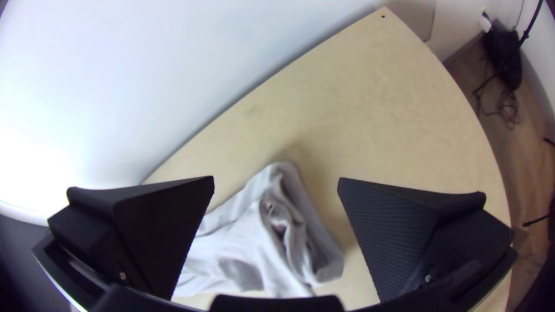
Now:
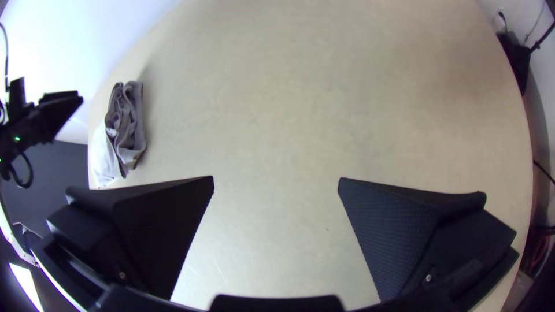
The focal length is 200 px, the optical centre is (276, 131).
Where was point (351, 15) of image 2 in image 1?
hidden
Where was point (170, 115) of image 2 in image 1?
[221, 261]
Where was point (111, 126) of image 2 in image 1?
hidden
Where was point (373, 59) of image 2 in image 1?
hidden
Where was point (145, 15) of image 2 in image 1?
[152, 149]
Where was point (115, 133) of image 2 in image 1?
hidden
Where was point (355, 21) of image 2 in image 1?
hidden
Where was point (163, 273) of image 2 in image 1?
on the gripper
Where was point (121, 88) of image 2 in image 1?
hidden
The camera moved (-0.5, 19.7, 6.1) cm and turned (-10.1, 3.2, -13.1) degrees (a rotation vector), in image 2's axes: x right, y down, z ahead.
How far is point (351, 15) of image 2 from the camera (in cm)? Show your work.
Match in image 1: hidden, so can't triangulate
Depth by eye ≈ 19.9 cm
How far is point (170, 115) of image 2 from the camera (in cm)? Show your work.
Match in image 1: (221, 261)
Lens distortion: too large to triangulate
Depth by eye ≈ 30.0 cm
